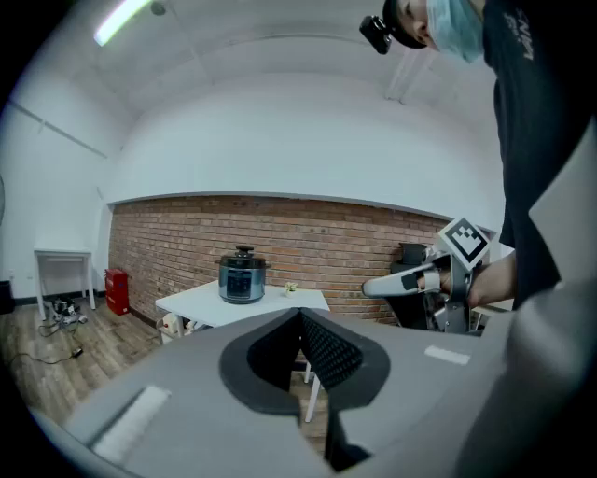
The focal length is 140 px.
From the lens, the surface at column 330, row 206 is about 1.080 m away.
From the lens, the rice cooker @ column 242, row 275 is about 0.611 m away.
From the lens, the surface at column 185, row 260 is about 1.048 m away.
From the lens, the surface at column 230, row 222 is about 1.078 m away.
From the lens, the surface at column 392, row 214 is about 1.067 m away.
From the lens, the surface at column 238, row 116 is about 1.036 m away.
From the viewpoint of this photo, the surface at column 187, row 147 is 1.019 m away.
